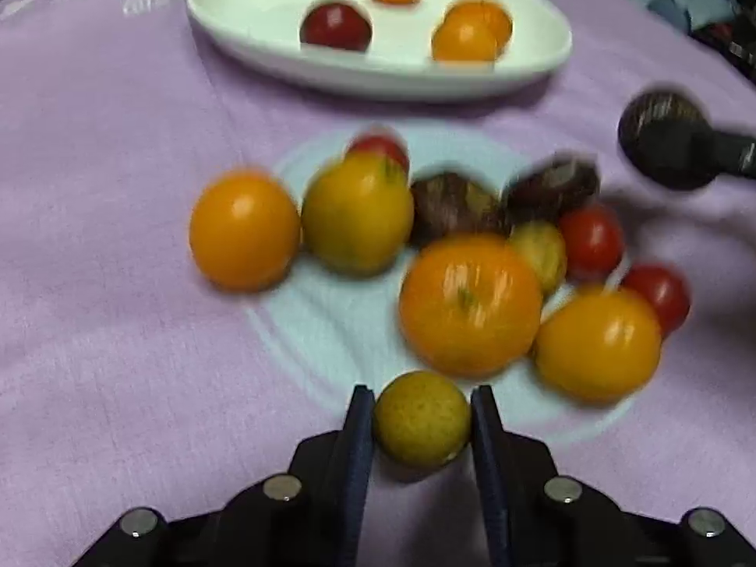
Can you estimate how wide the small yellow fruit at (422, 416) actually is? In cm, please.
2.4
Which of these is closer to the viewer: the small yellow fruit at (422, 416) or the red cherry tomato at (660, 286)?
small yellow fruit
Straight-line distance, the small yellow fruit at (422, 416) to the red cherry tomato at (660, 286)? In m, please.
0.104
